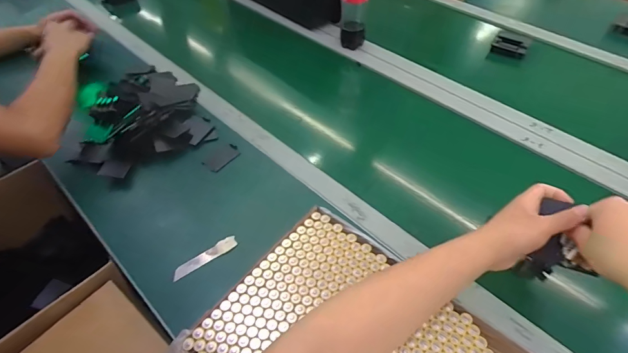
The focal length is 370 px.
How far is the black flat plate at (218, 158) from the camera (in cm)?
68.3
